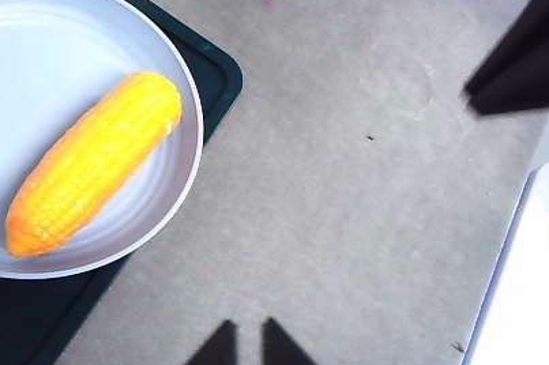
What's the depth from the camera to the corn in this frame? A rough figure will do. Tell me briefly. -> The corn appears at a camera distance of 14 inches.
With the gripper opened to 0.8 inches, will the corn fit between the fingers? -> No.
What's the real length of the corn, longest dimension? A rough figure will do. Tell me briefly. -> Lengthwise, the corn comes in at around 5 inches.
